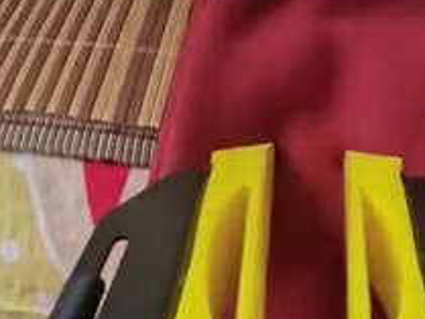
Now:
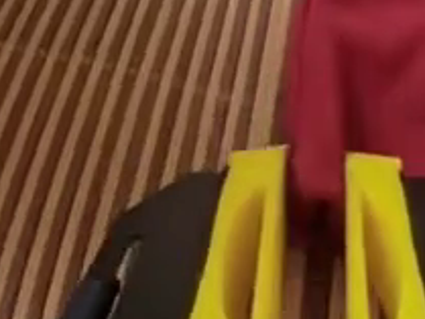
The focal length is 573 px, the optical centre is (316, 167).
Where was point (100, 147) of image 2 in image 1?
out of view
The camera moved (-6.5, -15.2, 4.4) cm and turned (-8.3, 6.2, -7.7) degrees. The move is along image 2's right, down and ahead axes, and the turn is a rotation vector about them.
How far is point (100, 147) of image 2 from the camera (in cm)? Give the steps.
Match in image 1: out of view, so can't triangulate
Depth by eye ≈ 17.7 cm
